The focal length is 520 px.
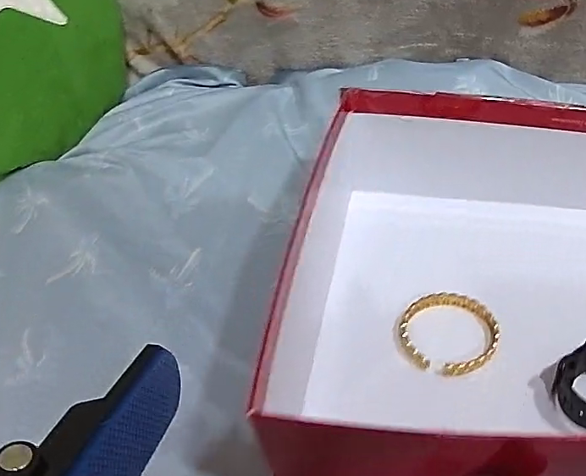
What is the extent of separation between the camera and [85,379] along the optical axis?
29.7 cm

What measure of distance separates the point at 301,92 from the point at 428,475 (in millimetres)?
375

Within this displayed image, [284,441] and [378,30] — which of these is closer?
[284,441]

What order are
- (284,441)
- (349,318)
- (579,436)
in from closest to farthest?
(579,436) < (284,441) < (349,318)

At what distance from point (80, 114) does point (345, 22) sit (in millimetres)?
291

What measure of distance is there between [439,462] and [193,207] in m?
0.283

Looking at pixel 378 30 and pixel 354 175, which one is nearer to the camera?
pixel 354 175

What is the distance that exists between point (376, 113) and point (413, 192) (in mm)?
74

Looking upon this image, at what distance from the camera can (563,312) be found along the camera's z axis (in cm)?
30.0

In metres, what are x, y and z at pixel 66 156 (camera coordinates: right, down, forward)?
(-0.238, -0.078, 0.501)

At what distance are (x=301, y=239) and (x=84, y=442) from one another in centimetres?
19.0

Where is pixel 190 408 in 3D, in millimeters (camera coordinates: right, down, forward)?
(-60, 96, 281)

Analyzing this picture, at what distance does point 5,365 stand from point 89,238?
125mm

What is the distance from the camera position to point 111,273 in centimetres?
36.1

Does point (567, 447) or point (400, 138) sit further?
point (400, 138)

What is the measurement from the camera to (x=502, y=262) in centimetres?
33.8

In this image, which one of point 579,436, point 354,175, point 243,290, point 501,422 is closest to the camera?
point 579,436

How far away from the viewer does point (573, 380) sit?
0.256 meters

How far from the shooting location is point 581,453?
160 mm

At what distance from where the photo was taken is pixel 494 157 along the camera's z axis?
0.352m

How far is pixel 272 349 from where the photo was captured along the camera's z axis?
0.688ft

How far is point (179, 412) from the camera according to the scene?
27.9 cm

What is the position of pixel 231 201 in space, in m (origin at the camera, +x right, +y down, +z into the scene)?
(-0.049, -0.028, 0.408)
